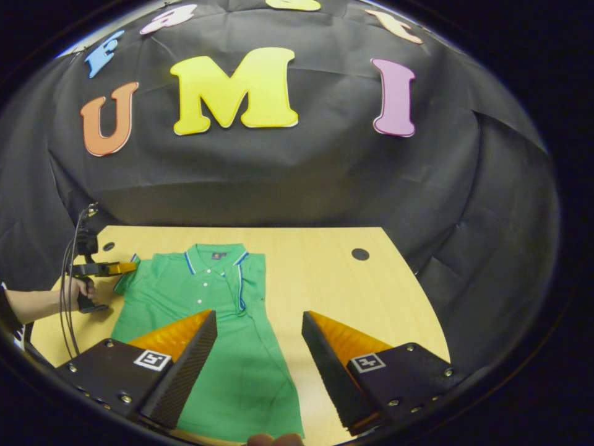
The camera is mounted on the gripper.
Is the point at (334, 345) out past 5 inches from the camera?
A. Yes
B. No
B.
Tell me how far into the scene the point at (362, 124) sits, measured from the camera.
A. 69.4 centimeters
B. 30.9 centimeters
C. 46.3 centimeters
C.
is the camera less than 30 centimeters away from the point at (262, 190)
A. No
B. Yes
A.
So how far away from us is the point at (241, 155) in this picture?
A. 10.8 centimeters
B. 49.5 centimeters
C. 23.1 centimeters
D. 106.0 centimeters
B.
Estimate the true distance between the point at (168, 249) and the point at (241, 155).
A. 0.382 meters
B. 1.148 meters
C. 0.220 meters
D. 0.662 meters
A.
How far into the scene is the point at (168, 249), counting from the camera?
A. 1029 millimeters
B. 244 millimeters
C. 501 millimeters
C.
